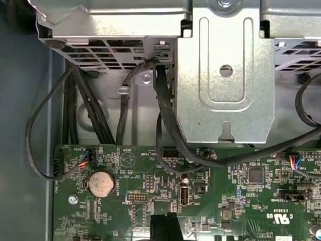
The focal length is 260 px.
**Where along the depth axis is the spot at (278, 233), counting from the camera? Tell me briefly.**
21.2 centimetres from the camera.

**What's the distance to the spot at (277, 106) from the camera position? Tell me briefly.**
Roughly 22.7 centimetres from the viewpoint.

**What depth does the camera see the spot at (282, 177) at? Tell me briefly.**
21.2 centimetres, roughly.

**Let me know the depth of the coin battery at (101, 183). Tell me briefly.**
I'd estimate 20.6 centimetres.

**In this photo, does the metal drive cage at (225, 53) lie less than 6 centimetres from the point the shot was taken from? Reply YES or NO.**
NO

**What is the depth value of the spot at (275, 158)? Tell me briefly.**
I'd say 21.3 centimetres.

